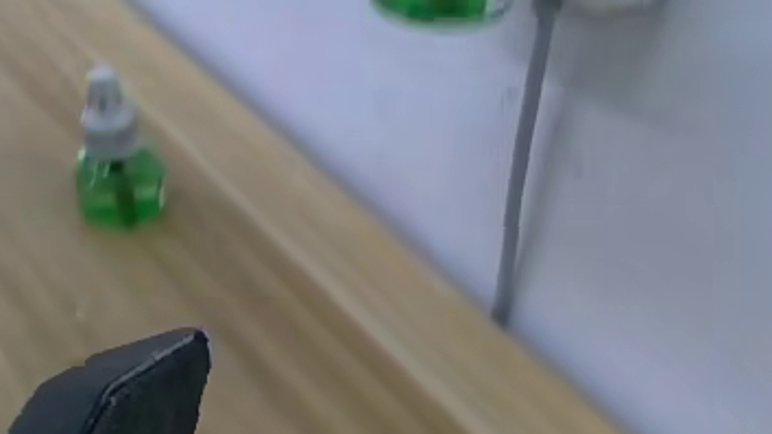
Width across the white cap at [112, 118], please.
1.0 inches
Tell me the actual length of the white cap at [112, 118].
1.8 inches
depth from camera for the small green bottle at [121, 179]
16.3 inches
